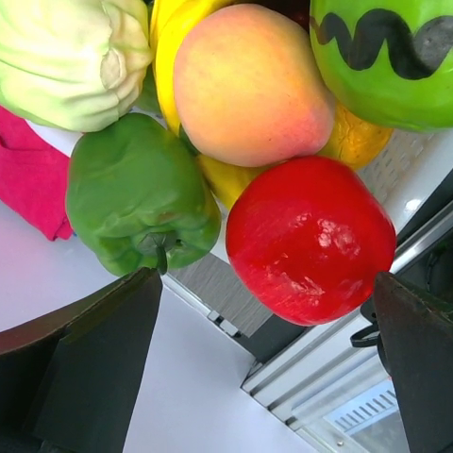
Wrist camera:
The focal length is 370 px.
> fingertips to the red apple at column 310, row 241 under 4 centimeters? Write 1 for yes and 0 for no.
1
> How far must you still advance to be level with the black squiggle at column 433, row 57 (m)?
roughly 0.023 meters
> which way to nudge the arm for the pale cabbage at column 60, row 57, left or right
left
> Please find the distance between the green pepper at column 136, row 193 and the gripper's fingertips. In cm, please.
roughly 7.1 centimeters
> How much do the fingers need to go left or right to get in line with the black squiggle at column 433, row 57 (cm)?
4.9 centimeters to the right
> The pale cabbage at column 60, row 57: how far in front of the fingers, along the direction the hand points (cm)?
roughly 7.8 centimeters
